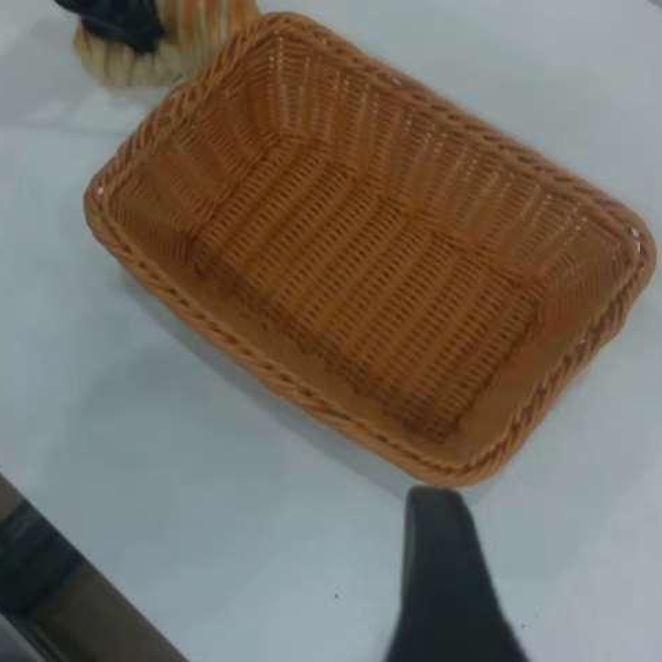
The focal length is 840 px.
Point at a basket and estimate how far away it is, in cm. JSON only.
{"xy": [397, 265], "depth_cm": 56.0}
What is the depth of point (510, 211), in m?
0.52
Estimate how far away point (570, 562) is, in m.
0.50
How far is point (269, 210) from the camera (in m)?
0.58
